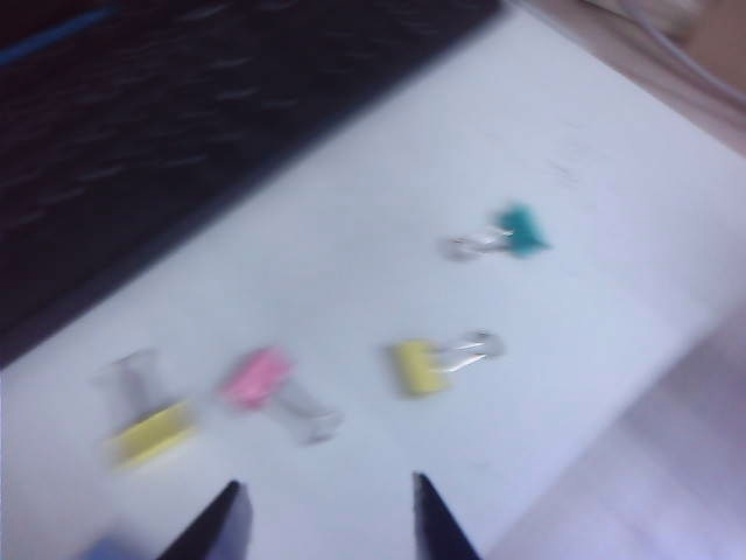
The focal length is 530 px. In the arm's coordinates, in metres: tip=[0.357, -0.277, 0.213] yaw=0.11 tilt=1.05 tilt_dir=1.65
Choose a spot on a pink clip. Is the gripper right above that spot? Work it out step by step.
Pink clip: at (258, 376)
Spot straight below the gripper: (336, 553)
Offset right in the picture: about -0.039 m
Offset up in the picture: about 0.068 m
Picture right, in the arm's axes = (cos(yaw), sin(yaw)) = (cos(0.11), sin(0.11)) = (0.994, 0.110)
Picture up, in the arm's axes = (-sin(yaw), cos(yaw)) = (-0.110, 0.994)
Move = offset right * picture right + offset up * picture up = -0.039 * (0.994, 0.110) + 0.068 * (-0.110, 0.994) = (-0.046, 0.063) m
Goal = tip + move = (0.357, -0.277) + (-0.046, 0.063) = (0.311, -0.214) m
Length of the move = sqrt((-0.046)^2 + 0.063^2) = 0.078 m
Lined up (within 0.02 m)? 0.078 >= 0.02, so no
